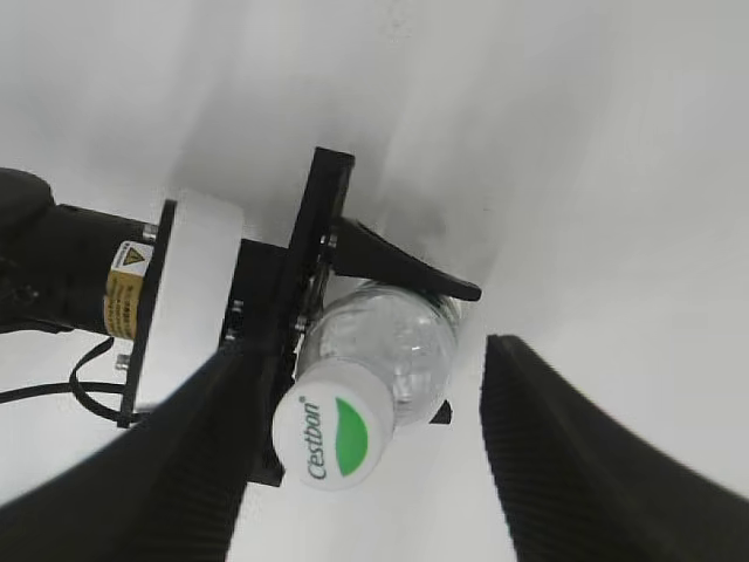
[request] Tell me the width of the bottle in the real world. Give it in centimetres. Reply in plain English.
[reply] About 5.3 cm across.
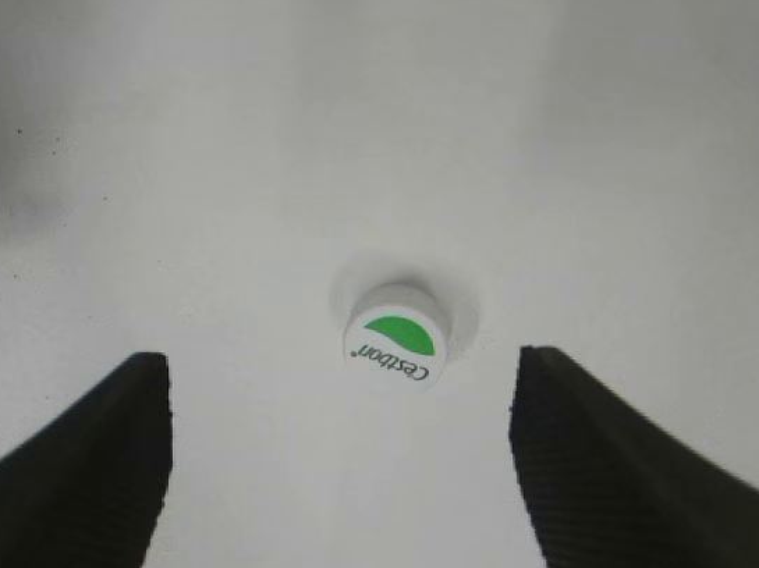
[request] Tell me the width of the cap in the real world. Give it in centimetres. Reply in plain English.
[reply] About 2.9 cm across.
